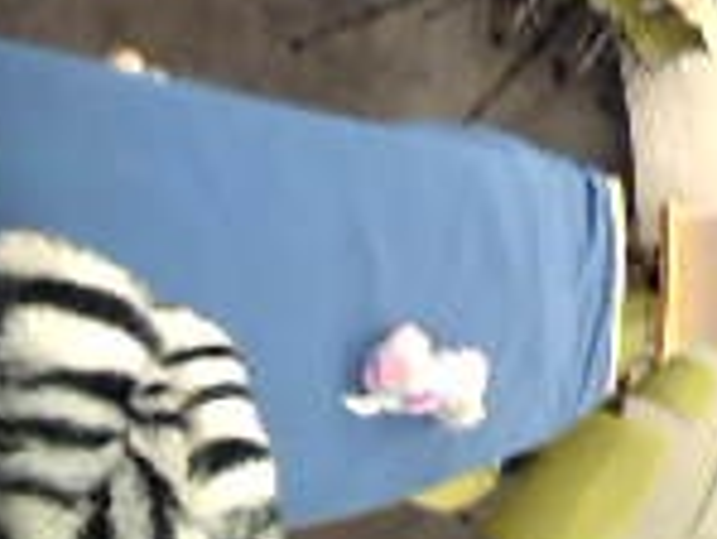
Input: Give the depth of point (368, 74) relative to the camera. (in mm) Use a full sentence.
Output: From where the picture was taken, point (368, 74) is about 1117 millimetres away.
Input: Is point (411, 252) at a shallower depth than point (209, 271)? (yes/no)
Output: no
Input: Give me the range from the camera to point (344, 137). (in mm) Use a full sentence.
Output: Measured from the camera, point (344, 137) is 349 millimetres away.
